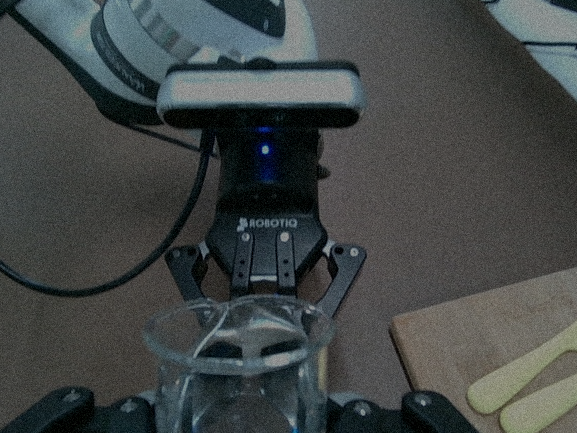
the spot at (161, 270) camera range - 0.424 m.
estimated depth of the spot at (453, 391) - 0.302 m.
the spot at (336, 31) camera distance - 0.677 m.
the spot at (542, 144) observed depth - 0.472 m.
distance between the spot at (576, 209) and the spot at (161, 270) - 0.443 m.
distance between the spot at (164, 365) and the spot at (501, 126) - 0.510 m.
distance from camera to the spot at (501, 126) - 0.498 m.
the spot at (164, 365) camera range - 0.122 m.
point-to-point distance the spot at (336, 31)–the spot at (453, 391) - 0.588 m.
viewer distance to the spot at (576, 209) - 0.411 m.
